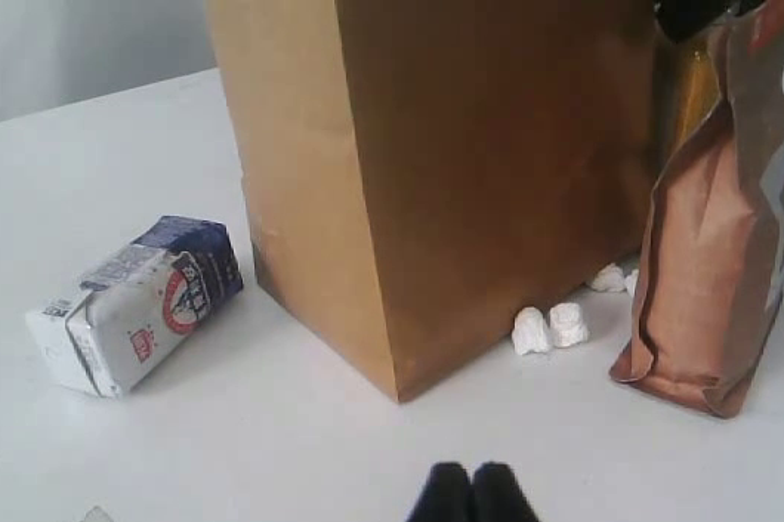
Q: how wide is the small white-blue carton at column 139, row 303, more than 1.1 inches?
1: Yes
2: No
A: 1
Q: I'm curious how long the small white-blue carton at column 139, row 303 is.
1: 2 inches
2: 4 inches
A: 2
Q: Compute the depth of the small white-blue carton at column 139, row 303 in camera coordinates.
1: 26 inches
2: 14 inches
A: 2
